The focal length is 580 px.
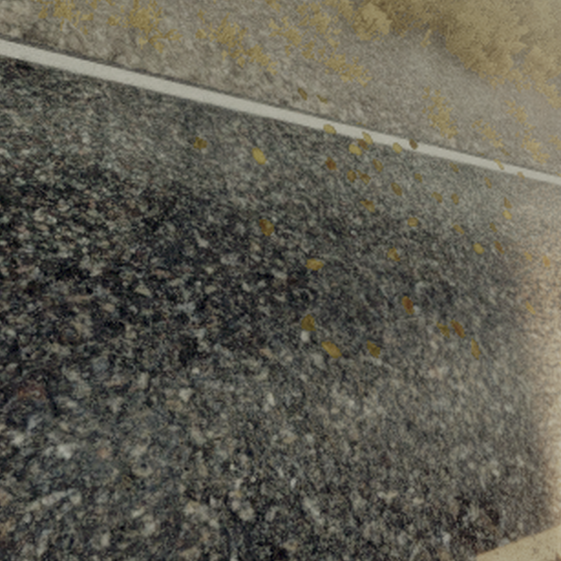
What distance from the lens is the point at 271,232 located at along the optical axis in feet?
14.0

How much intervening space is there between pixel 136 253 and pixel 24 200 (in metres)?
0.71

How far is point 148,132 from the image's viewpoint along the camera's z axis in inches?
162

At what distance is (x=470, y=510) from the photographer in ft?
13.5

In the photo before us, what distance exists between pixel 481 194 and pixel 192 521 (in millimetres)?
4689

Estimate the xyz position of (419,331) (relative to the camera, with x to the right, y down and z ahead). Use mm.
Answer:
(1073, 353, 4655)

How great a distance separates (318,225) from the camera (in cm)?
463

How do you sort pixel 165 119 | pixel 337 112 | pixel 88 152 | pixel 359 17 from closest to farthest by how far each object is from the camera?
pixel 88 152 → pixel 165 119 → pixel 337 112 → pixel 359 17

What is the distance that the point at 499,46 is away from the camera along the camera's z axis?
8.78 m

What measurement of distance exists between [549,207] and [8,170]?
618 cm

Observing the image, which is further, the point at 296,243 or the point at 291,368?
the point at 296,243

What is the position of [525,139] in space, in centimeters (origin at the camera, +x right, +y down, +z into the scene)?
(353, -205, 815)

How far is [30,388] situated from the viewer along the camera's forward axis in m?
2.94

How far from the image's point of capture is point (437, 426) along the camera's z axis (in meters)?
4.30

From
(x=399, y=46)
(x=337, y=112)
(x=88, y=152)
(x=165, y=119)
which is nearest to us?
(x=88, y=152)

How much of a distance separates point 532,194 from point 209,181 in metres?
4.63

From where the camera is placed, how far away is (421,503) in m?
3.92

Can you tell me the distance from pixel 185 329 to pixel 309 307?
0.98 m

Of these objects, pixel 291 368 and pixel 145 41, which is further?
pixel 145 41

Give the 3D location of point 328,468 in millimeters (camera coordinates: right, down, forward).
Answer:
(278, 1044, 3657)

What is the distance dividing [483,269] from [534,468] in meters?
1.75

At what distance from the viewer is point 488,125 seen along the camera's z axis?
7806 millimetres

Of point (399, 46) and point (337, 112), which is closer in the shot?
point (337, 112)
